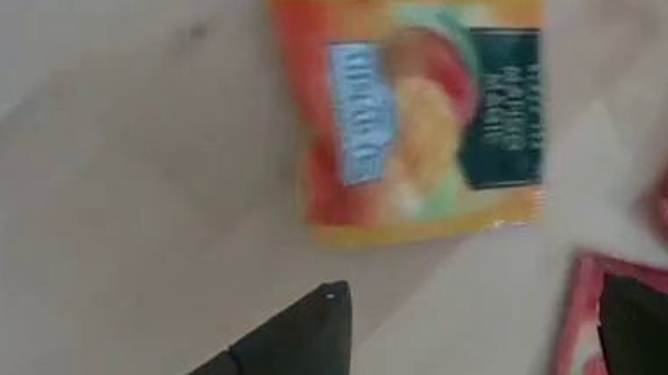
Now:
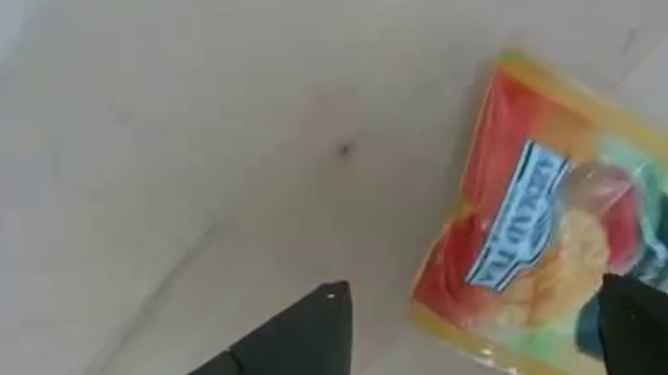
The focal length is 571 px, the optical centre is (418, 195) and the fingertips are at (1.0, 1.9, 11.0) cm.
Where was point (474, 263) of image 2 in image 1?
[344, 167]
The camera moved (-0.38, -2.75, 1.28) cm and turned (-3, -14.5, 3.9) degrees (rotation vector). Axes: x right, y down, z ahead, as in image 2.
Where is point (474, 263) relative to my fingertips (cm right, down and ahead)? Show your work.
Match in image 1: (344, 167)
Lens distortion: small
With the camera's turn undone = (344, 167) rotated by (3, 14.5, -3.9) degrees = (486, 137)
Shift in y = 137 - 263 = -126 px
Pixels from centre = 137 - 195 = -58 px
Depth = (focal length * move down - pixels from centre * move ahead) / shift = (571 * (-2.75) - (-58) * 1.28) / (-126) = (-1570.25 - (-74.24)) / (-126) = -1496.01 / (-126) = 11.9 cm
Right of the camera = (x - centre x) * depth / focal length = (474 - 418) * 11.9 / 571 = 1.2 cm
Down from the camera = (y - centre y) * depth / focal length = (263 - 195) * 11.9 / 571 = 1.4 cm
From the fingertips = (right, down, depth) - fingertips = (1.2, 1.4, 11.9) - (1.0, 1.9, 11.0) = (0.2, -0.5, 0.9) cm
Would the fingertips close on that exact spot? maybe
